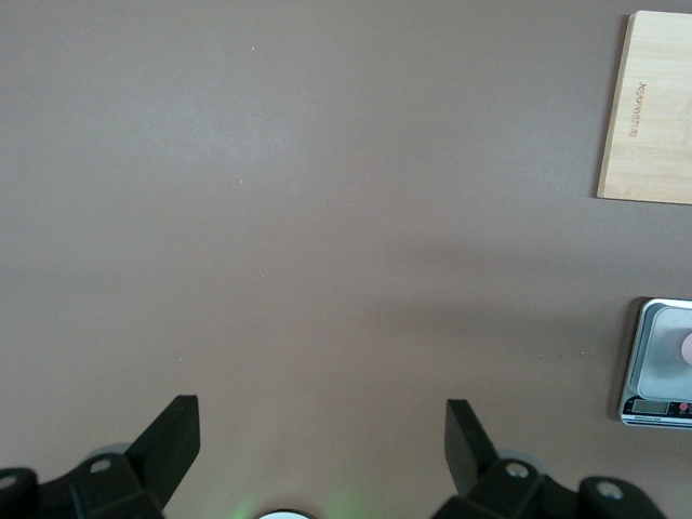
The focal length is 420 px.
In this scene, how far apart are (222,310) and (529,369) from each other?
47.6cm

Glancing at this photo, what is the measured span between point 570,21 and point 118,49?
0.602 meters

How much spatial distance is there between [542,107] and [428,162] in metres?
0.172

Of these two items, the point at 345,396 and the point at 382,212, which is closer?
the point at 382,212

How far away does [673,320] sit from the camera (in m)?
0.595

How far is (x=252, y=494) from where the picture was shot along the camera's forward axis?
26.69 inches

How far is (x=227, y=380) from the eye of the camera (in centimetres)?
64.1

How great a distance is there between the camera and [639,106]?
1.851ft

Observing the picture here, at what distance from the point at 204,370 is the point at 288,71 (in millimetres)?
449

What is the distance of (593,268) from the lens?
616 mm

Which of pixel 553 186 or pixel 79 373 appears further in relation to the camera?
pixel 79 373

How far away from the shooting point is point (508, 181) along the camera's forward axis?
1.938 feet

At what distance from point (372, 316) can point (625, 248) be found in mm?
385

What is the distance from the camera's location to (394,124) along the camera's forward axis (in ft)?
1.884

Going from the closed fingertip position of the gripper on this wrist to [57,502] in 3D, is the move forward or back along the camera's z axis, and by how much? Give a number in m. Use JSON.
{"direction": "back", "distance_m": 0.065}

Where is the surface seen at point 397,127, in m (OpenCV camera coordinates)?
(0.066, -0.188, 0.575)

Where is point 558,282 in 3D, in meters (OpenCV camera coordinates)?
(0.310, 0.028, 0.619)

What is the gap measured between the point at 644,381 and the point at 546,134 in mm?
390

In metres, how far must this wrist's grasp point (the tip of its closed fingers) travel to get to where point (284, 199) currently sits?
0.461

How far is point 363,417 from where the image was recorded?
25.81 inches

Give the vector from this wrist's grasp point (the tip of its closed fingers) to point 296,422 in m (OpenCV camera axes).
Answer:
(-0.072, 0.186, 0.491)

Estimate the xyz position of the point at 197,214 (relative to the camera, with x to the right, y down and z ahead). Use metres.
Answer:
(-0.216, -0.070, 0.594)

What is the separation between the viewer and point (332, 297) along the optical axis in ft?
2.031

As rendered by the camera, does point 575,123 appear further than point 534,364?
No

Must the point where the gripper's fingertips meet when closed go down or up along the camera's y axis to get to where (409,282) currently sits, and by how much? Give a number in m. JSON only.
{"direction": "up", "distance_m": 0.035}
